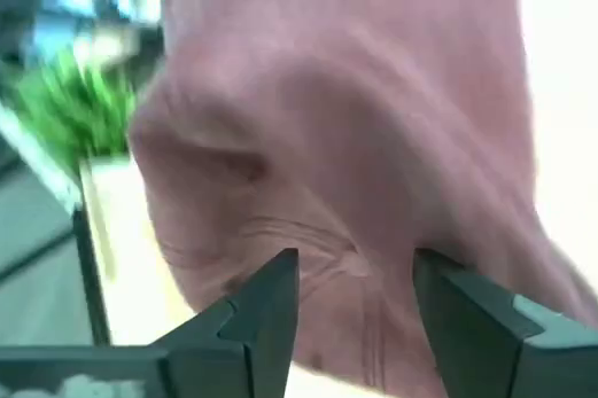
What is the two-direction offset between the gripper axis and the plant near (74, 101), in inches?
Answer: 9.4 left, 1.1 up
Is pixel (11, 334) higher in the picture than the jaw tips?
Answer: no
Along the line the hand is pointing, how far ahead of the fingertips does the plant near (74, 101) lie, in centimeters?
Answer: 24.4
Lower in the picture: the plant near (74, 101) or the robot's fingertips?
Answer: the robot's fingertips
